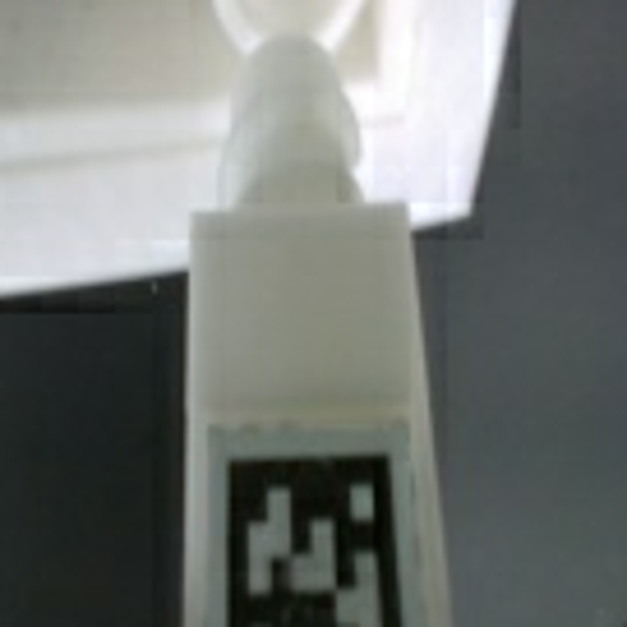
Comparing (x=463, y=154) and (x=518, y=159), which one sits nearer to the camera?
(x=463, y=154)

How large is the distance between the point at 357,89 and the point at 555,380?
0.14 metres

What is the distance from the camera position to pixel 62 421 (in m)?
0.23

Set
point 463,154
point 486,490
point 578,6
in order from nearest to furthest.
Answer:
point 463,154, point 578,6, point 486,490

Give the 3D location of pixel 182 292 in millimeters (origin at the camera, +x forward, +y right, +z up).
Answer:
(218, -40, 4)

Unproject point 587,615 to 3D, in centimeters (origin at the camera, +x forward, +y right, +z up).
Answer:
(36.5, 13.5, -8.4)

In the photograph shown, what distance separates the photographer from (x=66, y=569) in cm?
27.2

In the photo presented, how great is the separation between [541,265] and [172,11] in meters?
0.14

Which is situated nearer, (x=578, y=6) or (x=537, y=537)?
(x=578, y=6)

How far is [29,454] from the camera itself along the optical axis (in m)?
0.24

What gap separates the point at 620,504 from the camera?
1.049ft

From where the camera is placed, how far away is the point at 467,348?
0.833ft

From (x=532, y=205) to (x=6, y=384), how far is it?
16.5 cm

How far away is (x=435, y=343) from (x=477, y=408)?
31mm

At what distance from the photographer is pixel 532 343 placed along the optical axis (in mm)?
259

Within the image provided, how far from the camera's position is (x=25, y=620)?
0.28 metres

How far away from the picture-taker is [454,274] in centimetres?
23.6

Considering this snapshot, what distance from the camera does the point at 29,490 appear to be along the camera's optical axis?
247 millimetres

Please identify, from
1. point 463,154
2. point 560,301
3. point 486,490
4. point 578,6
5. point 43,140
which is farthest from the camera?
point 486,490

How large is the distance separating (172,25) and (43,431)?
0.362 ft

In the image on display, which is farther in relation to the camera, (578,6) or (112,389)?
(112,389)

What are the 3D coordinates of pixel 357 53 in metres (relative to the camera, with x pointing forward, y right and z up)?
(0.157, 0.009, 0.031)

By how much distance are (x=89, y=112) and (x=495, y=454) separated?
187 millimetres
